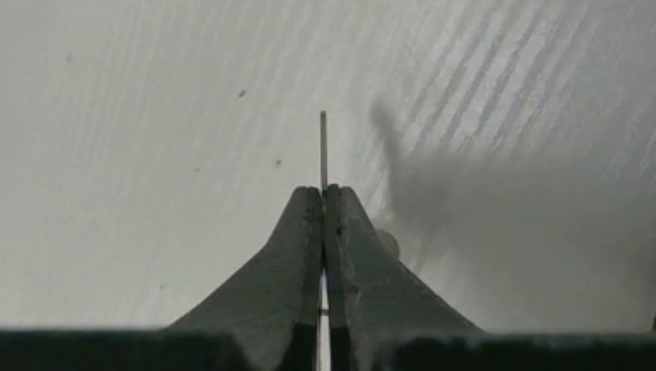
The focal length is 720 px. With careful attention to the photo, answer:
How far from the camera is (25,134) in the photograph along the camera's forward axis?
23.9 cm

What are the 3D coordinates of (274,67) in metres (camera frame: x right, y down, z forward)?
(-0.013, -0.030, 0.178)

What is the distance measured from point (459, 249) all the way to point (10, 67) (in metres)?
0.166

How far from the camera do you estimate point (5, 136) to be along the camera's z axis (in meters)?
0.246

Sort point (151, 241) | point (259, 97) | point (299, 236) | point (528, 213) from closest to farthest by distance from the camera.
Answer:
point (299, 236) → point (528, 213) → point (259, 97) → point (151, 241)

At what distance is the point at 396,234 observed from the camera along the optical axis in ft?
0.546

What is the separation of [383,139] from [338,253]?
63 millimetres

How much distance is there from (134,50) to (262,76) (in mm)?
47

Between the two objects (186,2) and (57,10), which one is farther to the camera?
(57,10)

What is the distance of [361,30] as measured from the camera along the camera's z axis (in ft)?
0.536

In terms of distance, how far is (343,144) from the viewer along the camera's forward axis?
0.171 m

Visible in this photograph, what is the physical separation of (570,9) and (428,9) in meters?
0.030

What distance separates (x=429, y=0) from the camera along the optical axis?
15.3 centimetres

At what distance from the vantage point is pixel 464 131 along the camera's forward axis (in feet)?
0.502

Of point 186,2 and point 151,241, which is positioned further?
point 151,241

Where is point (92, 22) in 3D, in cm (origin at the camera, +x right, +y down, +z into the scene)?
(-7.1, -4.9, 21.4)

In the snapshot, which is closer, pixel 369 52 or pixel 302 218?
pixel 302 218

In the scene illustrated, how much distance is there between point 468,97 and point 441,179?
0.062 feet

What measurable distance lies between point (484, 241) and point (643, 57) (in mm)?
49

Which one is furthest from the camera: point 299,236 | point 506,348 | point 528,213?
point 528,213

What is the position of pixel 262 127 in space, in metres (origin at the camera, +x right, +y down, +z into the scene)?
(-0.016, -0.015, 0.183)

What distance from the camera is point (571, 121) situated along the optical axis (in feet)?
0.461

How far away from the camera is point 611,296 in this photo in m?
0.142
